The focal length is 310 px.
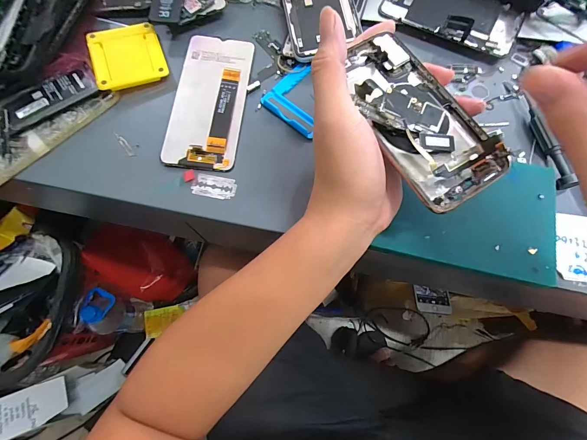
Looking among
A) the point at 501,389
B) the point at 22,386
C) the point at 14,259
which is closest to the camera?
the point at 501,389

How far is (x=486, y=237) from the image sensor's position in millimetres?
261

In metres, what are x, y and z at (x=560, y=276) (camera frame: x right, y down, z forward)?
(0.226, 0.048, 0.266)

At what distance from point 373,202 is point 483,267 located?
120mm

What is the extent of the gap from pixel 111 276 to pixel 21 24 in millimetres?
607

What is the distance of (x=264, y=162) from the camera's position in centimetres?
31.1

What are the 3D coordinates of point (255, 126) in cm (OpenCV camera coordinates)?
(-3.9, -9.5, 31.9)

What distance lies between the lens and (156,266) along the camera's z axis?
866 mm

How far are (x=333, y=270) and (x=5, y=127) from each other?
1.108 ft

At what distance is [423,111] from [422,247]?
10.7 centimetres

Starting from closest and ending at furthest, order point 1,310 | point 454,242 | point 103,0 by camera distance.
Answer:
point 454,242
point 103,0
point 1,310

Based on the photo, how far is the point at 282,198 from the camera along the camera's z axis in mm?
301

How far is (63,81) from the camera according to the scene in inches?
12.61

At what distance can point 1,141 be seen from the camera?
30.0 centimetres

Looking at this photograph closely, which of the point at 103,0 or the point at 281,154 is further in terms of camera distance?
the point at 103,0

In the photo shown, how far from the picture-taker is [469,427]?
468 millimetres

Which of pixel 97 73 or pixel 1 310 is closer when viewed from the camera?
pixel 97 73

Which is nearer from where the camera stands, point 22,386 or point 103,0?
point 103,0

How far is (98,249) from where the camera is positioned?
75.8 cm

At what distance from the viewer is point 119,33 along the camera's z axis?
1.117 ft

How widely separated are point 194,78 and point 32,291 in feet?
1.973

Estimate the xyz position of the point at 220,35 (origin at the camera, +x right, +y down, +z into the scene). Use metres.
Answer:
(-0.082, -0.207, 0.351)
